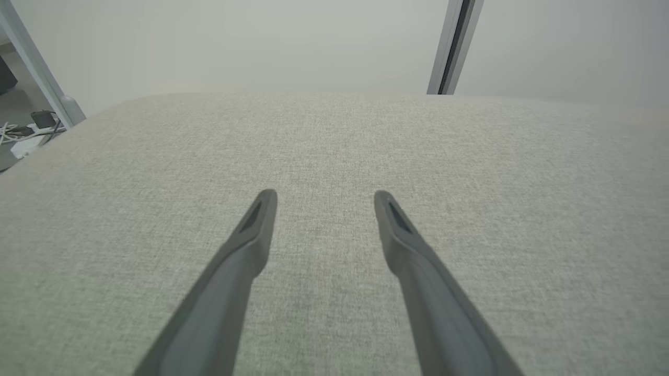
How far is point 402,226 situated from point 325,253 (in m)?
0.074

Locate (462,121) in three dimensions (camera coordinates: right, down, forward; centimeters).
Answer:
(13.8, -6.3, 27.6)

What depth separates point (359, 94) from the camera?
0.348 meters

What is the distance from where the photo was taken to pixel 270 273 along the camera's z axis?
141 mm

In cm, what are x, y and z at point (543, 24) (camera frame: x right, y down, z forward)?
(45.4, -33.7, 53.3)

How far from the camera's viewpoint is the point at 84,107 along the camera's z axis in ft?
2.359

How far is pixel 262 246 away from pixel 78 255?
0.506 ft

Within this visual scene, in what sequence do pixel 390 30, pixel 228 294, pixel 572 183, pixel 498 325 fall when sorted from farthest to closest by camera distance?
pixel 390 30
pixel 572 183
pixel 498 325
pixel 228 294

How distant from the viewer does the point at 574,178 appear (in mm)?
197

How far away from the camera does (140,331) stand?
0.393 ft

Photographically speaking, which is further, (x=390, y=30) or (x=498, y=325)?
(x=390, y=30)

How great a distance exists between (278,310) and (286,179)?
99mm

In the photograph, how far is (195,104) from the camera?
0.337 metres

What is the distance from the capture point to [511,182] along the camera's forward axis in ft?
0.639

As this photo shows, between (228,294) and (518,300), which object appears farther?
(518,300)

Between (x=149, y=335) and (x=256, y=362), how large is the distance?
5.5 cm

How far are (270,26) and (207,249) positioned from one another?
0.563 metres

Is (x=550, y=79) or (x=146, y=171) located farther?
(x=550, y=79)

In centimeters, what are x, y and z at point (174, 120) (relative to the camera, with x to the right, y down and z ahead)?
(-18.5, -6.9, 29.5)

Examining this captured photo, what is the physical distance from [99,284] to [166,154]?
0.418 ft

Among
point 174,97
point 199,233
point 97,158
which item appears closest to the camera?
point 199,233

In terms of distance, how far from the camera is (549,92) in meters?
0.624

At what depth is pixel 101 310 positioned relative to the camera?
12.7 cm
